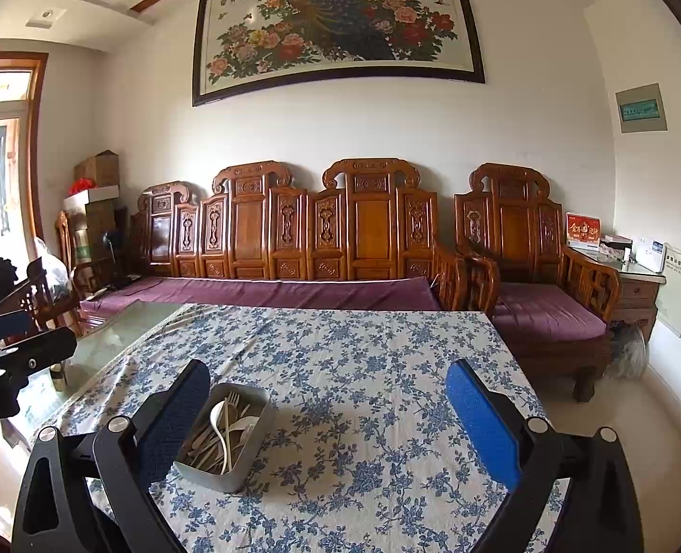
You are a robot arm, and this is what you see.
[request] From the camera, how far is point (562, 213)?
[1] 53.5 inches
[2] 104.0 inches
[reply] [1] 53.5 inches
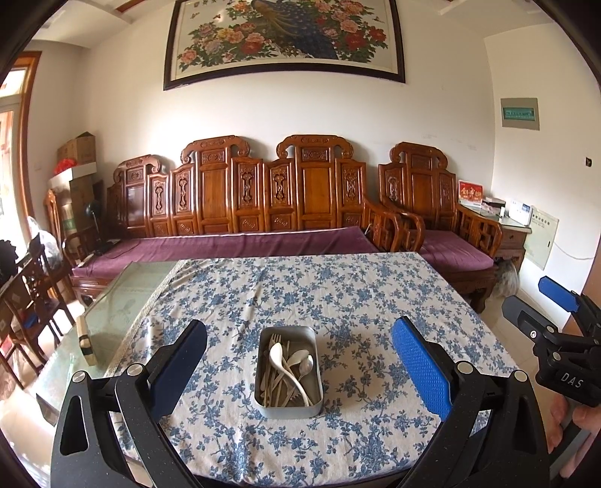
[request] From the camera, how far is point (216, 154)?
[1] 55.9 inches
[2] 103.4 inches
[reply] [1] 55.9 inches
